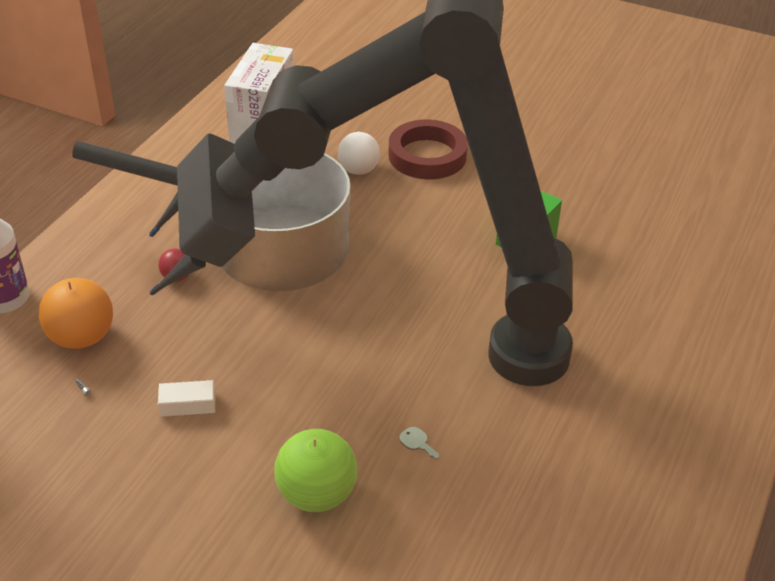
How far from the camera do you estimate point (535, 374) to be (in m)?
1.224

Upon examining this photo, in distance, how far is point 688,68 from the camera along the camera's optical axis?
173.8 centimetres

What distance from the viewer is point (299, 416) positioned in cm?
120.5

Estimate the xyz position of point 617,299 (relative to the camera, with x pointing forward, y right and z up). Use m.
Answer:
(1.349, 0.275, -0.011)

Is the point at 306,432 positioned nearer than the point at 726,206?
Yes

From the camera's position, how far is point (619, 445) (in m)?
1.183

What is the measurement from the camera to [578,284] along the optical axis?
1.368 m

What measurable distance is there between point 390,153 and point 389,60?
1.724 feet

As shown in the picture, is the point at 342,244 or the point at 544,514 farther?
the point at 342,244

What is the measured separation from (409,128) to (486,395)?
48.2cm

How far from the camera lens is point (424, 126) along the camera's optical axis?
5.153 ft

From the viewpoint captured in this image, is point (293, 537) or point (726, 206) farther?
point (726, 206)

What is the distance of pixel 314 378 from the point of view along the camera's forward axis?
1.246 metres

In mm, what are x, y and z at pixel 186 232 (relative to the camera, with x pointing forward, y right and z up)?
(1142, -204, 58)

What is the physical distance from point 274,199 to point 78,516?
0.514 m

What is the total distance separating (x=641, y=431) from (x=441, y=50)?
0.474m

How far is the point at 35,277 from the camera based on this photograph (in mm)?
1362
